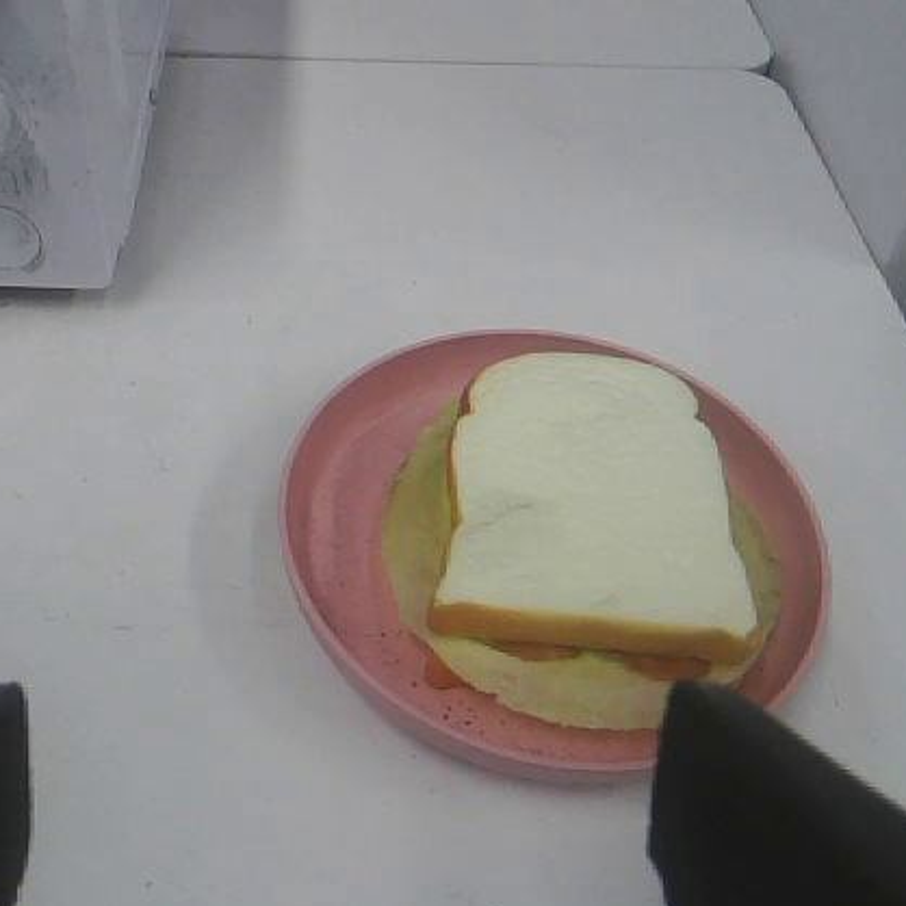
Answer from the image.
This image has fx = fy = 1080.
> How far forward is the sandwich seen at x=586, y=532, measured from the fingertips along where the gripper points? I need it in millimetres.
Projected onto the approach axis, the distance from the fingertips to the sandwich seen at x=586, y=532 comes to 251 mm.
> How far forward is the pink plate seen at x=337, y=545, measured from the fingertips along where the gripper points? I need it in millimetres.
Projected onto the approach axis, the distance from the fingertips to the pink plate seen at x=337, y=545 comes to 294 mm.
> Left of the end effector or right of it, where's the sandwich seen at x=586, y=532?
Relative to the gripper, the sandwich seen at x=586, y=532 is on the right.
